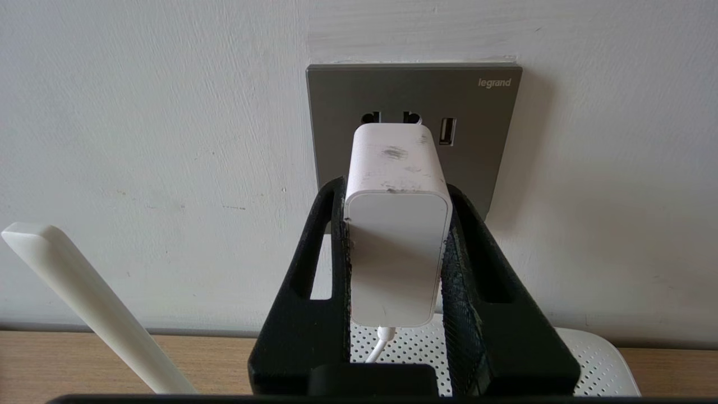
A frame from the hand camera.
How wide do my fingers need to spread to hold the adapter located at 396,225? My estimate is 2.8 centimeters.
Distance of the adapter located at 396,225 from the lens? The camera is 10.3 centimeters from the adapter located at 396,225.
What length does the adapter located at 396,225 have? 7.3 centimeters end to end.
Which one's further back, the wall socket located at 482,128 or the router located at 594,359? That would be the router.
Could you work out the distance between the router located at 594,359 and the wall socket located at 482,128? Estimated: 15.6 centimeters.
